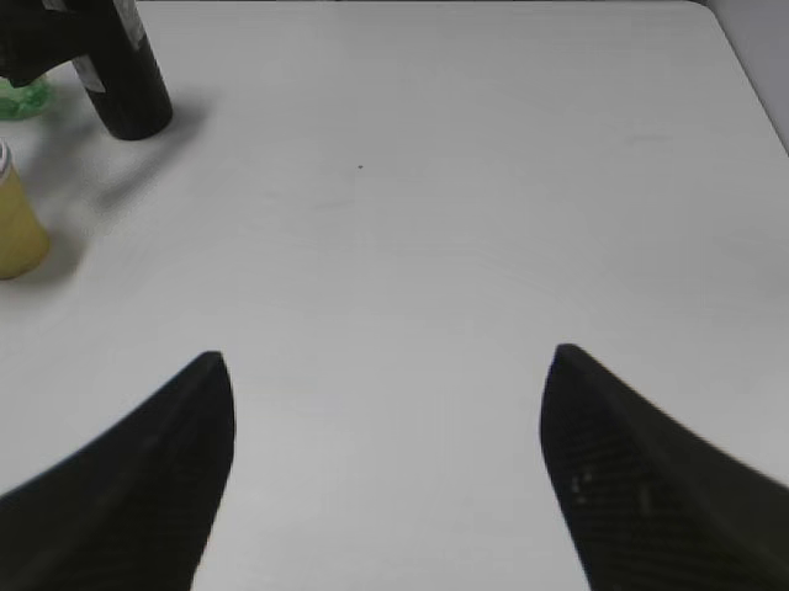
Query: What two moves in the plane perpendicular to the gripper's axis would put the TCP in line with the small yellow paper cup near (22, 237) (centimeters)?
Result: 24cm to the left, 7cm down
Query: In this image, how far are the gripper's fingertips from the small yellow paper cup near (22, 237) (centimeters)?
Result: 39cm
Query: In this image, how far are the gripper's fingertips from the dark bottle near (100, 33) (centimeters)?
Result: 44cm
